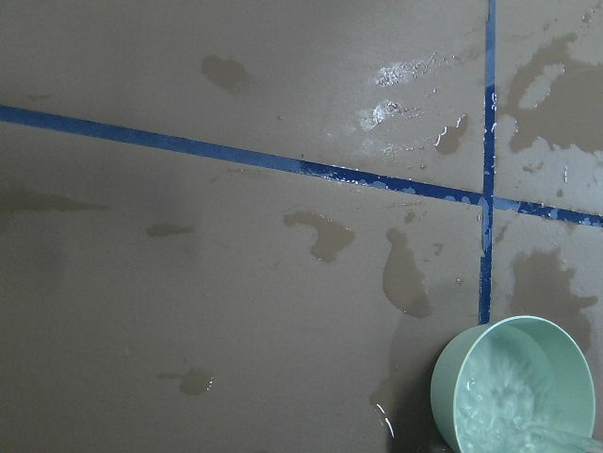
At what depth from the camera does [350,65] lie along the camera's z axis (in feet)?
1.085

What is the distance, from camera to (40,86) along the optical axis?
0.868 feet

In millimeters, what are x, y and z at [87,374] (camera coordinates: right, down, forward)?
(-127, 85, 258)

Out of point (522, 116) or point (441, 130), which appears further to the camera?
point (522, 116)

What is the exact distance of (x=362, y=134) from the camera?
0.328 m

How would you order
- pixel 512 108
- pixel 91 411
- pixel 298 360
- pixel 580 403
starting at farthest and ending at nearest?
pixel 512 108 → pixel 580 403 → pixel 298 360 → pixel 91 411

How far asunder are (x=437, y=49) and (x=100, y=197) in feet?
0.918

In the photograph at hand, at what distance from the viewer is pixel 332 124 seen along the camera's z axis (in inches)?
12.64

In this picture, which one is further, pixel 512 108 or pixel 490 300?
pixel 512 108

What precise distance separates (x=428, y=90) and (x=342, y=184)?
110 millimetres

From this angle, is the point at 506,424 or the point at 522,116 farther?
the point at 522,116

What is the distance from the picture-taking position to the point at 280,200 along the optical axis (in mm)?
304

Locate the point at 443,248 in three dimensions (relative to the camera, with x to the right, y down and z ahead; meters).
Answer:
(0.109, 0.015, 0.339)

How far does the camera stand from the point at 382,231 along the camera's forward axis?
1.066ft

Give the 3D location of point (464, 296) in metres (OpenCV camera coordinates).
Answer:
(0.126, 0.052, 0.340)

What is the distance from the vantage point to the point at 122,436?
26.0cm

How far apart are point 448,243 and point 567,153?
0.151m

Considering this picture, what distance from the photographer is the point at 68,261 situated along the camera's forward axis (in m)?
0.261

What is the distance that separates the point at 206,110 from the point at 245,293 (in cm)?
12.5

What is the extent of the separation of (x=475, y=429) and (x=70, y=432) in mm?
273

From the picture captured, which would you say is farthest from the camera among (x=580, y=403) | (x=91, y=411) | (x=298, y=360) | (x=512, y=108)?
(x=512, y=108)

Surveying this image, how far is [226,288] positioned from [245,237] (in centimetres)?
3.6

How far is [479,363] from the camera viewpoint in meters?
0.329
